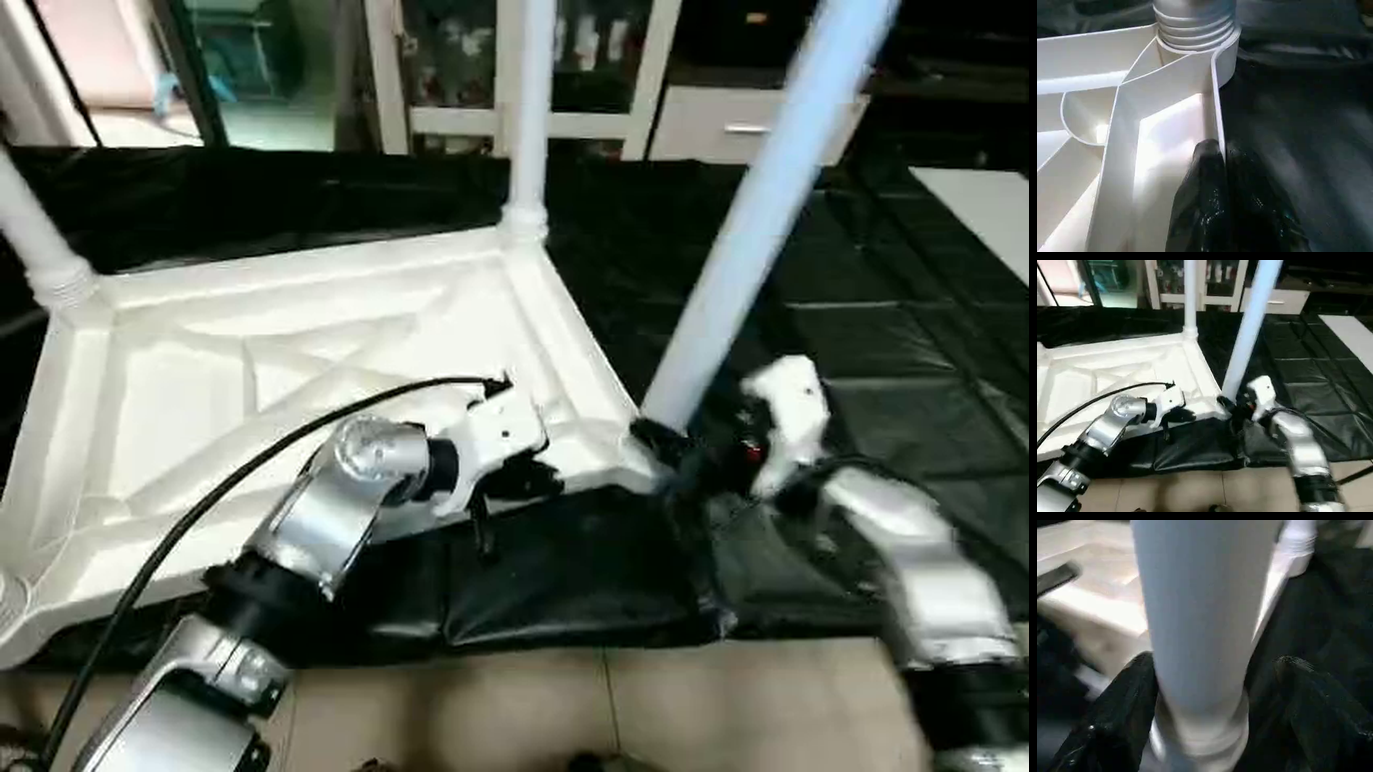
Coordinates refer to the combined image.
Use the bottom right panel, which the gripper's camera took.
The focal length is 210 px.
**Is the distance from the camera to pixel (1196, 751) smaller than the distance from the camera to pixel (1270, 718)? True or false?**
True

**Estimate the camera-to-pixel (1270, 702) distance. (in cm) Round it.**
18

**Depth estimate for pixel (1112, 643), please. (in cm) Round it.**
22

